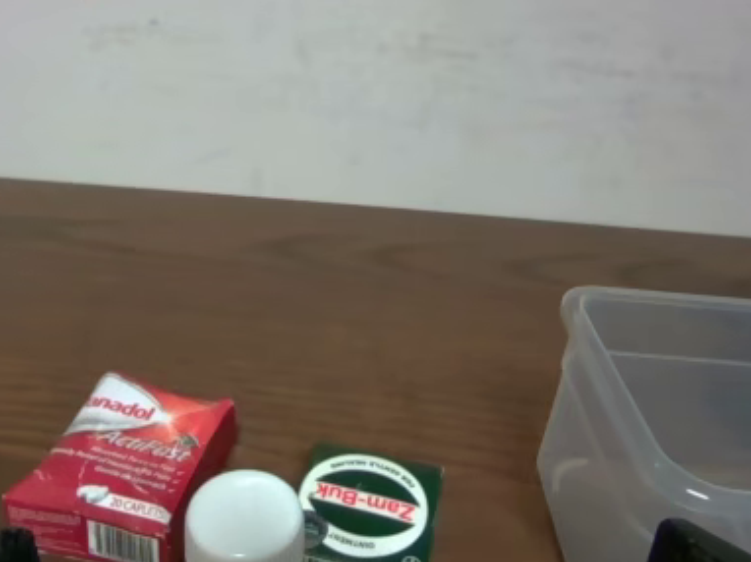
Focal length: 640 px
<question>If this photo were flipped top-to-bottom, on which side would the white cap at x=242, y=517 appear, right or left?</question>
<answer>Left.</answer>
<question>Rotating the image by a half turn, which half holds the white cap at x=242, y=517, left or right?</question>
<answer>Right.</answer>
